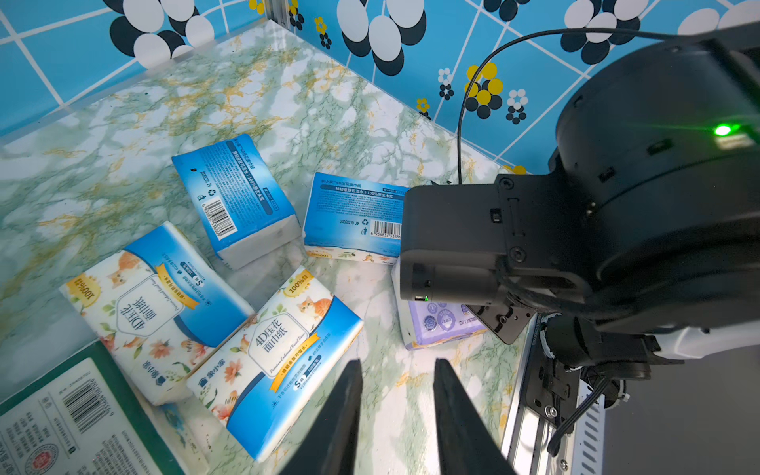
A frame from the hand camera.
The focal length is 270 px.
Prompt: Teleop check — nudging the hand 10 cm forward, would it still be short of the big blue pack located at (254,384)? Answer in JSON.
Response: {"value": false}

Prompt: How far is it from the fingertips to the blue-and-white tissue pack located at (244,206)? (Unit: centimeters) Answer in JSON.
Response: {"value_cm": 27.7}

Prompt: In camera terms, does the TCP go up or down to point at the big blue pack located at (254,384)? Answer in JSON.
Response: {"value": "down"}

